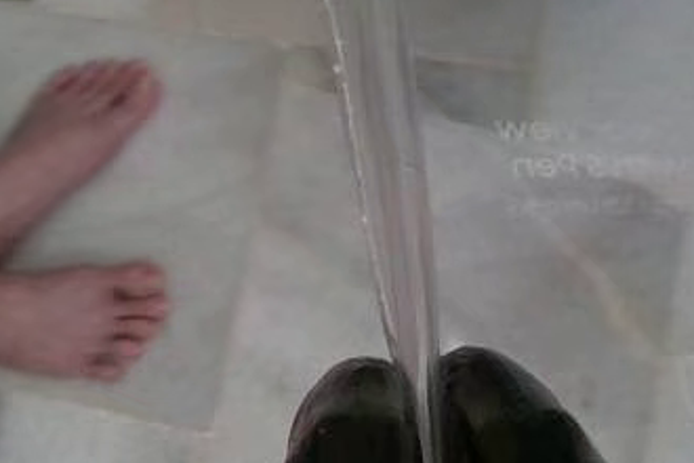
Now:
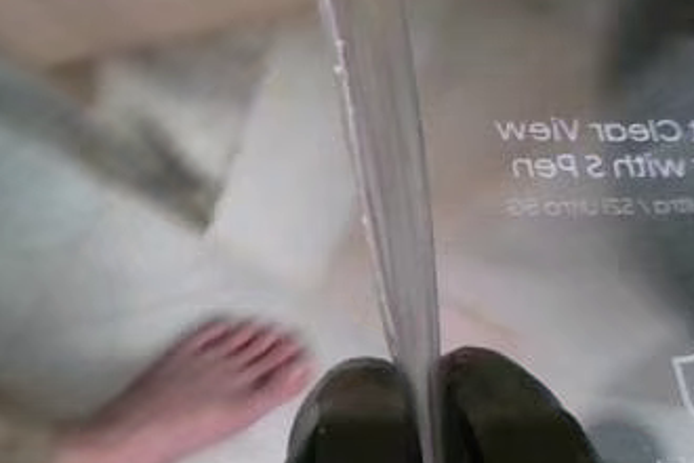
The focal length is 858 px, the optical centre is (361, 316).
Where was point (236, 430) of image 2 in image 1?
[105, 159]
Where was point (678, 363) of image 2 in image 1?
moved
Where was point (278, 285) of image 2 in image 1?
[113, 18]
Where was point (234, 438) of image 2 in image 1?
[109, 172]
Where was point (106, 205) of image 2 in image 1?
out of view
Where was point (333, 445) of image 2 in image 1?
on the gripper
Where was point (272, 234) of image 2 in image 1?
out of view
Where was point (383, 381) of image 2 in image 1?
on the gripper
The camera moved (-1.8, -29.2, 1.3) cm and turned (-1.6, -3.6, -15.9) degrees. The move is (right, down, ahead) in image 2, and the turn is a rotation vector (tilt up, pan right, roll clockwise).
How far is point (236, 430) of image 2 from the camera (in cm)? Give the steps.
Same point in image 1: (105, 159)
Lens distortion: small
With the camera's turn undone = (105, 159) rotated by (1.6, 3.6, 15.9) degrees = (216, 81)
Shift in y = 81 − 430 = -349 px
Pixels from centre = 81 − 316 = -235 px
Depth = (focal length × move down − pixels from centre × move ahead) / shift = (858 × (-29.2) − (-235) × 1.3) / (-349) = (-25053.6 − (-305.5)) / (-349) = -24748.1 / (-349) = 70.9 cm
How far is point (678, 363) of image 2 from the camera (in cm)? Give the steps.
Same point in image 1: it moved, so can't triangulate
Depth by eye ≈ 11.8 cm
